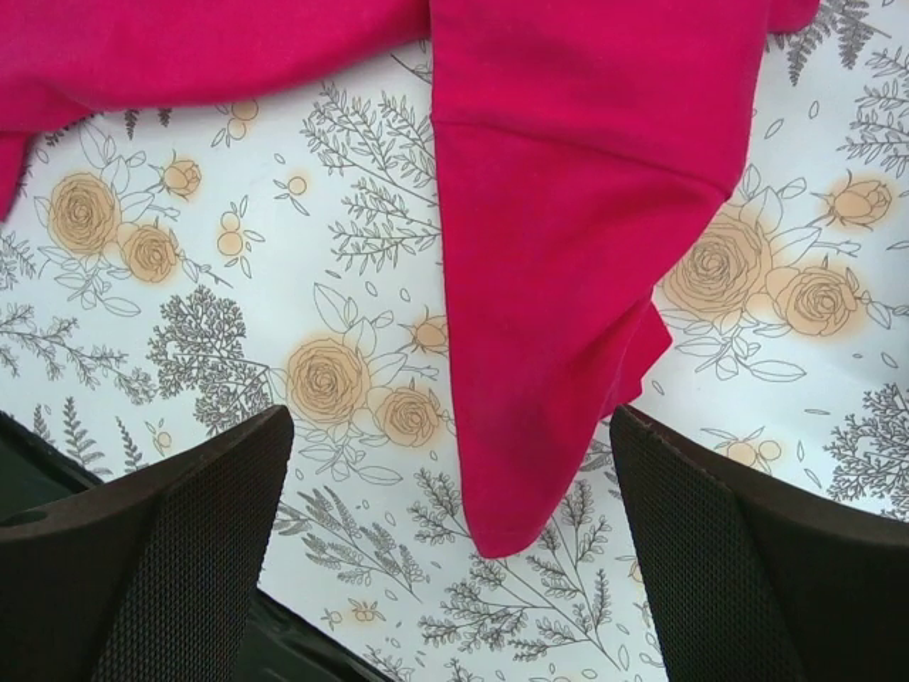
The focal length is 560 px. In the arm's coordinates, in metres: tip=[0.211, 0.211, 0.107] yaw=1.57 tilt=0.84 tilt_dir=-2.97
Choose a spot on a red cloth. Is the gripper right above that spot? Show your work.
Red cloth: pixel (591, 120)
Spot straight below the gripper: (487, 386)
Error right in the picture ≈ 0.037 m
Error up in the picture ≈ 0.093 m
Picture right, in the arm's axes = (cos(yaw), sin(yaw)) = (cos(1.57), sin(1.57)) = (0.001, 1.000)
Picture up, in the arm's axes = (-sin(yaw), cos(yaw)) = (-1.000, 0.001)
Move = error right * picture right + error up * picture up = 0.037 * (0.001, 1.000) + 0.093 * (-1.000, 0.001) = (-0.093, 0.037) m
New position = tip + move = (0.211, 0.211) + (-0.093, 0.037) = (0.118, 0.248) m
Distance to move = sqrt((-0.093)^2 + 0.037^2) = 0.100 m
Lined up (within 0.02 m)? 0.100 >= 0.02, so no
